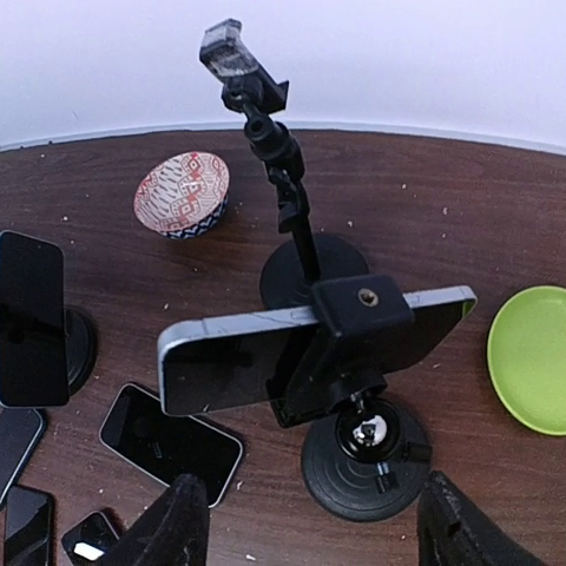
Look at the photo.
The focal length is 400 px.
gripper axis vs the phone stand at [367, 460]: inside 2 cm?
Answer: No.
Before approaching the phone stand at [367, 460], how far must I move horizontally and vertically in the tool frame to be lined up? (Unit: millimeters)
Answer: Right by 22 mm, down by 33 mm.
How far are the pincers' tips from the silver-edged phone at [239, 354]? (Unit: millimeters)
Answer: 60 mm.
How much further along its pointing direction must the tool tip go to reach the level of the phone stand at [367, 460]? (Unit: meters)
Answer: 0.039 m.
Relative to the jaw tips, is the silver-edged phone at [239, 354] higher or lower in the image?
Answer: Higher.
